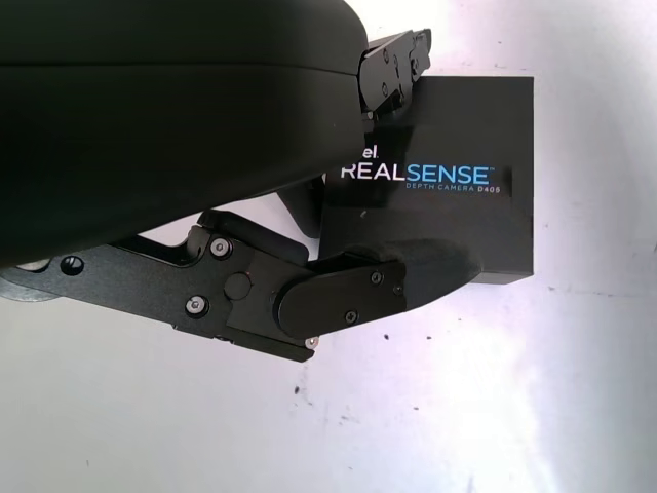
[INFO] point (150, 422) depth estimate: 21.8 cm
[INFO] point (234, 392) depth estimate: 21.3 cm
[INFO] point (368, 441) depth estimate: 20.0 cm
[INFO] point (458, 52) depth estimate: 22.0 cm
